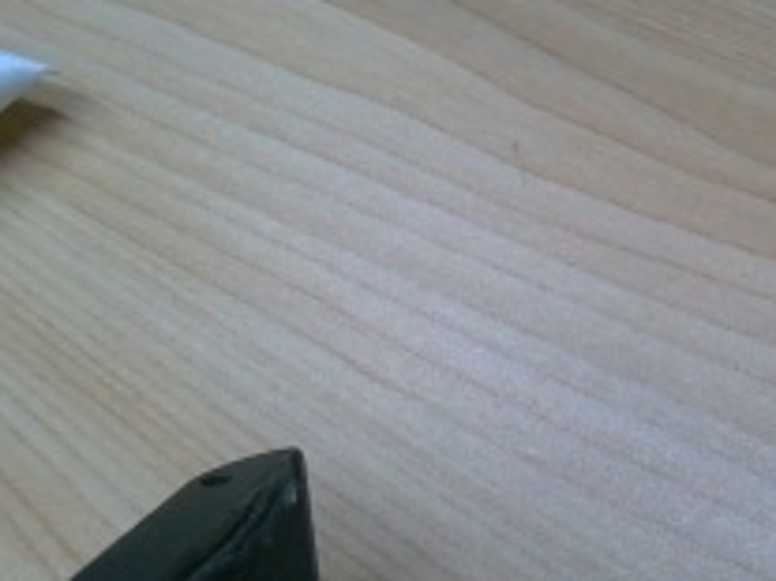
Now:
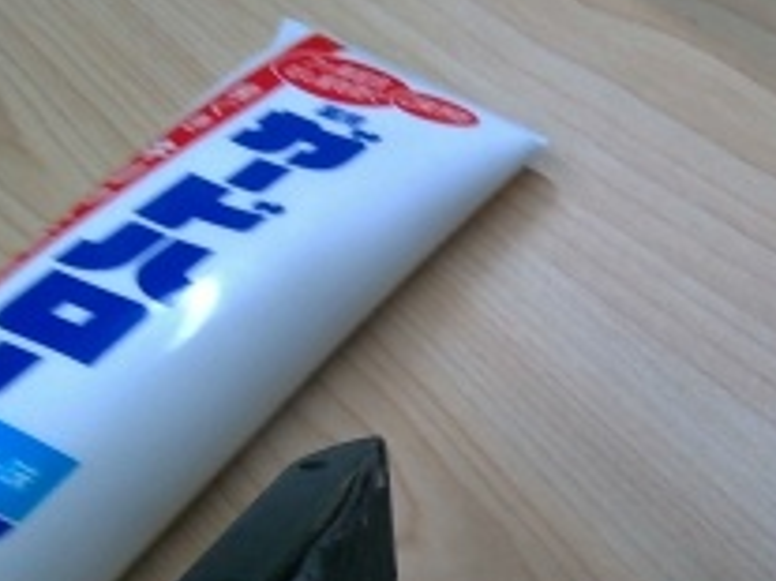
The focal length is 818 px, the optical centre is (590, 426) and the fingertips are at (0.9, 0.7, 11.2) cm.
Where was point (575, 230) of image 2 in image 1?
[97, 166]
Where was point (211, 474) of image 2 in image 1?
out of view
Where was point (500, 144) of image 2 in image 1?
out of view
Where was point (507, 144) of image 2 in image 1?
out of view
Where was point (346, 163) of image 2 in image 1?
out of view
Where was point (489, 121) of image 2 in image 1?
out of view
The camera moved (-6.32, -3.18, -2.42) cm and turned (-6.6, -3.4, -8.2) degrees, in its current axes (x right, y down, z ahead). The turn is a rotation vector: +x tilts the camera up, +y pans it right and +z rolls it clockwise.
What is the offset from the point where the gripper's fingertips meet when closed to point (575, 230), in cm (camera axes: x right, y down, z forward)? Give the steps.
Match in image 1: (97, 166)
Lens distortion: small
Corrected for the turn = (97, 166) rotated by (6.6, 3.4, 8.2) degrees = (188, 2)
Parallax in x = 188 - 575 = -387 px
Pixels from centre = 188 - 590 = -402 px
Depth = (focal length · move right - pixels from centre · move ahead) / parallax = (818 · (-6.32) - (-402) · (-2.42)) / (-387) = (-5169.76 - 972.84) / (-387) = -6142.6 / (-387) = 15.9 cm
Right of the camera = (x - centre x) · depth / focal length = (575 - 590) · 15.9 / 818 = -0.3 cm
Down from the camera = (y - centre y) · depth / focal length = (230 - 426) · 15.9 / 818 = -3.8 cm
Offset = (right, down, depth) - fingertips = (-0.3, -3.8, 15.9) - (0.9, 0.7, 11.2) = (-1.2, -4.5, 4.7) cm
If I closed now, would that point be between the fingertips? no
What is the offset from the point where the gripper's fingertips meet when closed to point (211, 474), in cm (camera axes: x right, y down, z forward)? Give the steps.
Match in image 1: out of view, so can't triangulate
Depth ≈ 12.6 cm
Right of the camera = (x - centre x) · depth / focal length = (211 - 590) · 12.6 / 818 = -5.8 cm
Down from the camera = (y - centre y) · depth / focal length = (474 - 426) · 12.6 / 818 = 0.7 cm
Offset = (right, down, depth) - fingertips = (-5.8, 0.7, 12.6) - (0.9, 0.7, 11.2) = (-6.7, 0.0, 1.4) cm
If I closed now, would that point be between the fingertips? no
